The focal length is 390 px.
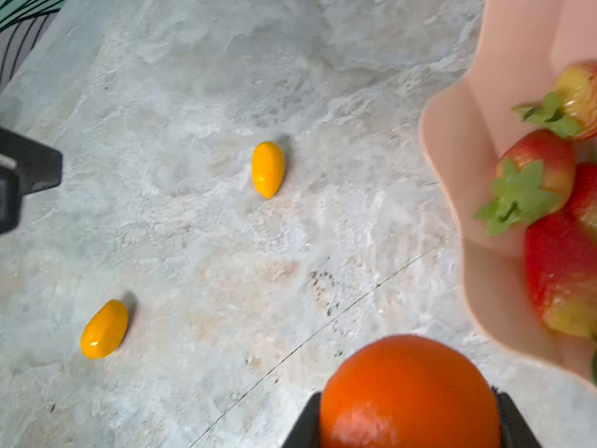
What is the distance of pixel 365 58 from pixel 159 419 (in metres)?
0.29

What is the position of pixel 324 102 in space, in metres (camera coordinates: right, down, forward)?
(0.023, -0.092, 0.317)

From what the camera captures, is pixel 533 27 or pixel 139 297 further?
pixel 139 297

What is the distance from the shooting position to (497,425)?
7.4cm

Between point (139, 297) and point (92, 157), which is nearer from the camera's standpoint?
point (139, 297)

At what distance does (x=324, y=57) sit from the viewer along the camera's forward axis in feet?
1.08

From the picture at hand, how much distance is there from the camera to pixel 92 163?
1.421 feet

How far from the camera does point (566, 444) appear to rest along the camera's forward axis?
188 mm

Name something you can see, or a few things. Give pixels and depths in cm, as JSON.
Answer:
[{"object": "round orange tangerine", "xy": [409, 443], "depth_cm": 7.2}]

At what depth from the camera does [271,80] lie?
13.81 inches

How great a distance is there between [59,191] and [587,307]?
18.03 inches

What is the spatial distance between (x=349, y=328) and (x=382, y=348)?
0.18 meters

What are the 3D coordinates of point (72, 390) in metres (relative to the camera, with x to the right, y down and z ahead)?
(-0.165, 0.117, 0.370)

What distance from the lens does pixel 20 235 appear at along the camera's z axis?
1.487 ft

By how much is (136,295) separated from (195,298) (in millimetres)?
57

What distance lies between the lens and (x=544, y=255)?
0.540 ft

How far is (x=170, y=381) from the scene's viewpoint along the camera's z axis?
326 millimetres

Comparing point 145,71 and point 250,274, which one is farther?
point 145,71
